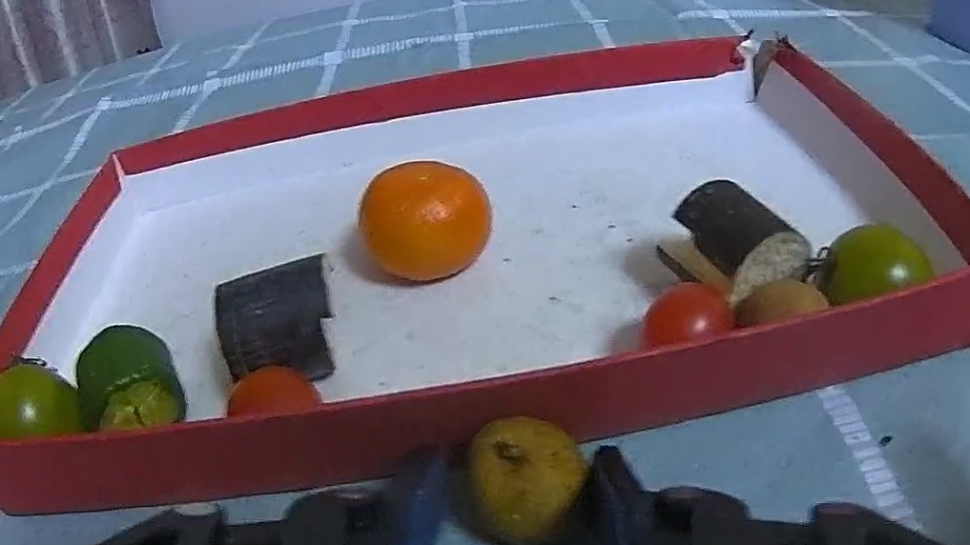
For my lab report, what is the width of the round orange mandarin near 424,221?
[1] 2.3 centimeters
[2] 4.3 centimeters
[2] 4.3 centimeters
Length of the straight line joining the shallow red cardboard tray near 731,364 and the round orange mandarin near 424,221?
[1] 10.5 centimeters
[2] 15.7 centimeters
[1] 10.5 centimeters
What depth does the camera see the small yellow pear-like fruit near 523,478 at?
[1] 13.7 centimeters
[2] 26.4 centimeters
[1] 13.7 centimeters
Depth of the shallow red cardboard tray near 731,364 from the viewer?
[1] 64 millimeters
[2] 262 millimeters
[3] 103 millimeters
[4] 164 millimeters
[4] 164 millimeters
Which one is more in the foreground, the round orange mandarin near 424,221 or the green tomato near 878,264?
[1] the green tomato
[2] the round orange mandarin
[1] the green tomato
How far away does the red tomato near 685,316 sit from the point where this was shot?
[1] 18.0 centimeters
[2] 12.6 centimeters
[1] 18.0 centimeters
